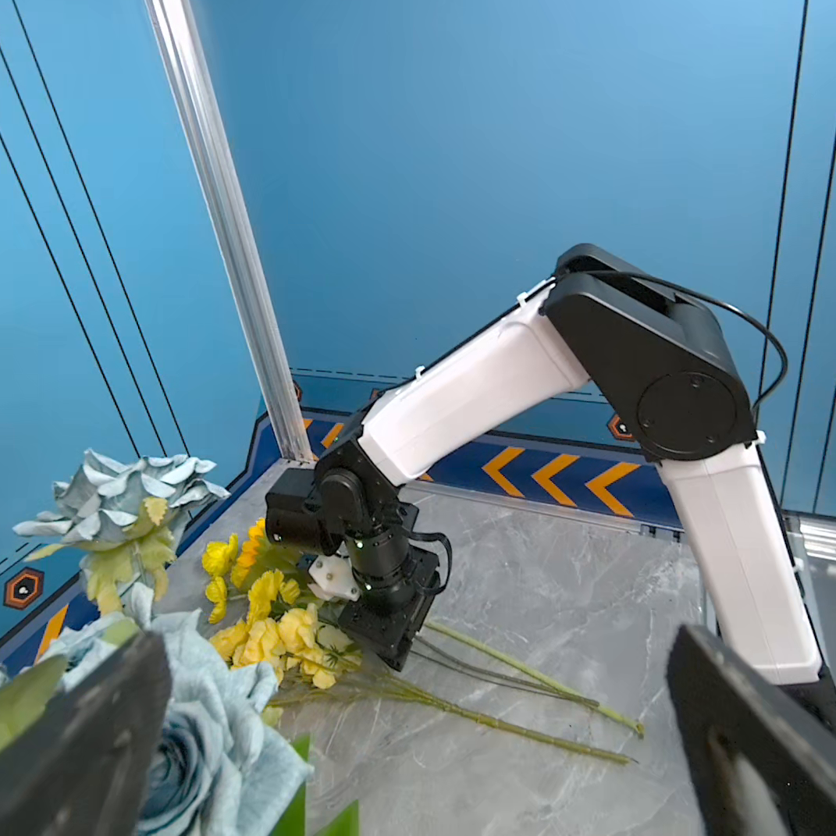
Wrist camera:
Relative to my gripper, is the grey-blue roses located at <208, 733> on the left or the right? -> left
tcp to the grey-blue roses located at <208, 733> along the approach axis, how far
Give it in cm. -> 4.2
As the gripper's camera sees it, which way, up or down, to aim at the grey-blue roses located at <208, 733>? -> down
